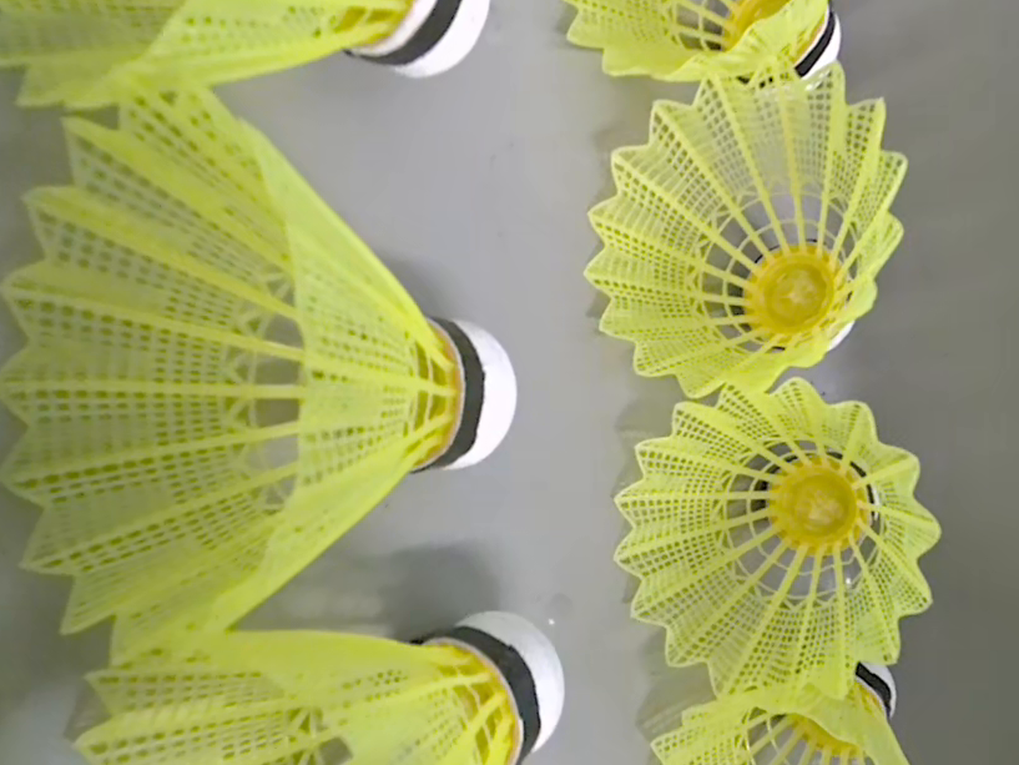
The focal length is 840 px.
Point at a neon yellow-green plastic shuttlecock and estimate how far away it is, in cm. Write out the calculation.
Pixel: (750, 230)
Endpoints: (728, 81), (767, 384)
Apparent span = sqrt((767 - 728)**2 + (384 - 81)**2) = 305 px
Real span ~ 6.3 cm
Depth = focal length * real span / apparent span = 840 * 6.3 / 305 = 17.4 cm
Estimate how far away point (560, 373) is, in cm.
18.4
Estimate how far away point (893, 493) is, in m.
0.167
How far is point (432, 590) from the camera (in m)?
0.165
